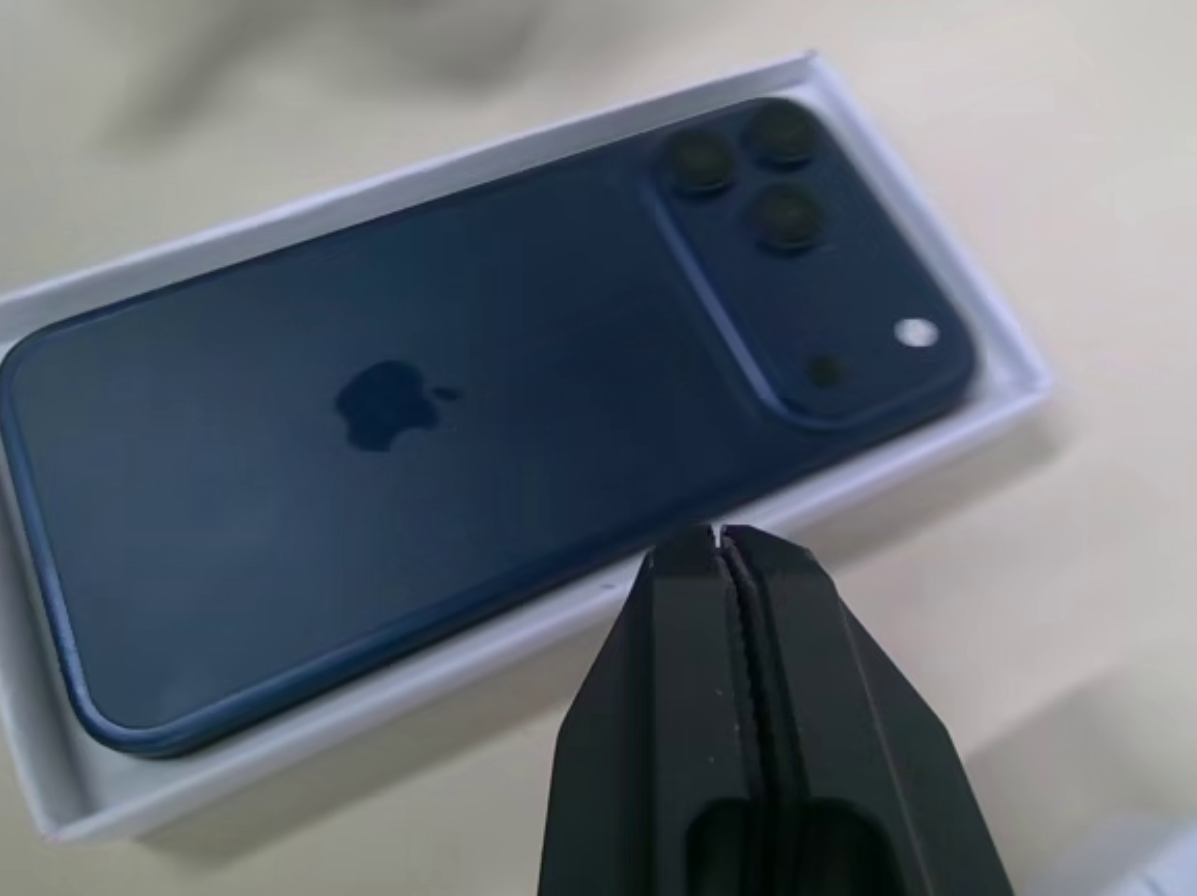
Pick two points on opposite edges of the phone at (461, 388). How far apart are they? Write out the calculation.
True span ≈ 15.9 cm
Endpoints: (35, 575), (881, 205)
Span in pixels = √((881 − 35)² + (575 − 205)²) = 923 px
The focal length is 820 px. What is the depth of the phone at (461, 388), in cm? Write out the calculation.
Distance = focal length × true span ÷ span in pixels = 820 × 15.9 ÷ 923 = 14.1 cm
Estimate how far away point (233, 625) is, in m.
0.12
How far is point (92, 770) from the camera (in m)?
0.12
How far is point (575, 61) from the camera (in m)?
0.19
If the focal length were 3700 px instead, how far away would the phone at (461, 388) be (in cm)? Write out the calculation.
Distance = focal length × true span ÷ span in pixels = 3700 × 15.9 ÷ 923 = 63.7 cm
